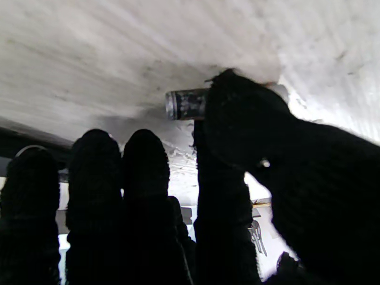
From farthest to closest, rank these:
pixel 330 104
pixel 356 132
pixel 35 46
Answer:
pixel 356 132, pixel 330 104, pixel 35 46

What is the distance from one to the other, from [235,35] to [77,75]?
4.6 centimetres

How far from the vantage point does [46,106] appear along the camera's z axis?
0.09 meters

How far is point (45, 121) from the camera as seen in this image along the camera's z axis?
9.9cm

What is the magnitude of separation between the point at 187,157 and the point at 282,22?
13.2 centimetres

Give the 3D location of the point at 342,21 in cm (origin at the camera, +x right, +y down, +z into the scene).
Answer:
(3.8, -3.1, 6.9)

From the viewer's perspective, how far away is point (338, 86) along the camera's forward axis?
0.11 meters

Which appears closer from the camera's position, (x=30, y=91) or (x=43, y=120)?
(x=30, y=91)

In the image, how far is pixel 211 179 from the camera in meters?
0.10

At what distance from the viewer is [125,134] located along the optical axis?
0.415 feet

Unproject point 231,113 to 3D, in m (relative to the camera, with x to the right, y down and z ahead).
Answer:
(0.011, -0.008, 0.070)

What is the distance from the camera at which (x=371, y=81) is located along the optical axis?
4.21 inches

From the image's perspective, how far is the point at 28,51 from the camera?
59 millimetres

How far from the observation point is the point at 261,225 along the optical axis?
1.99 metres

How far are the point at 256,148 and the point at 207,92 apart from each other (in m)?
0.03

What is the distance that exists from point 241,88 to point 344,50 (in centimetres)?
3.5

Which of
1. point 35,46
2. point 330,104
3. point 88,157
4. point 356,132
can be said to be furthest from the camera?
point 356,132

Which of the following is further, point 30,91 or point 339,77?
point 339,77

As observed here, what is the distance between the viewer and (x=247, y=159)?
2.59 inches

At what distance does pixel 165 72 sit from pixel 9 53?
0.04 m

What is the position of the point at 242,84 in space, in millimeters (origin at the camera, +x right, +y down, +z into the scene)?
(15, -17, 76)

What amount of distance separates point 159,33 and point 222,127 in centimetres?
2.9

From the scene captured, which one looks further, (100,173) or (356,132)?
(356,132)
